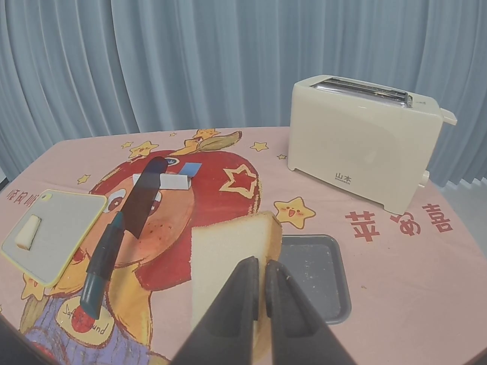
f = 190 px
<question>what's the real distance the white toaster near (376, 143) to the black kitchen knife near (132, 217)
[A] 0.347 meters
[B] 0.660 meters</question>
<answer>[A]</answer>
